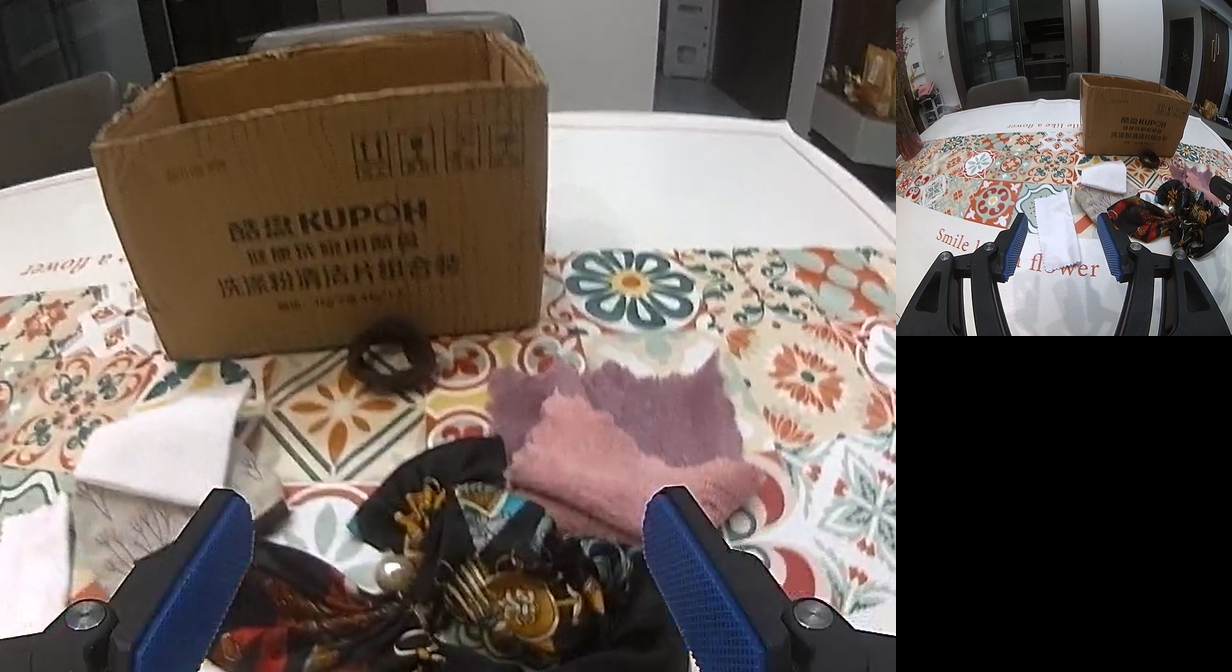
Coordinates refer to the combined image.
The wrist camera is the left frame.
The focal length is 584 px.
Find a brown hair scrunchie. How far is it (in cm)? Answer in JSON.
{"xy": [391, 357], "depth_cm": 33.9}
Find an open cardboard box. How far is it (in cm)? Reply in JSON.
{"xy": [336, 223], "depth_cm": 28.6}
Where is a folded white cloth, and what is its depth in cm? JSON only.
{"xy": [165, 450], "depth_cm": 25.2}
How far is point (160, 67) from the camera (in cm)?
140.6
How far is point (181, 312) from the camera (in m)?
0.32
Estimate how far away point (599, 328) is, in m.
0.35
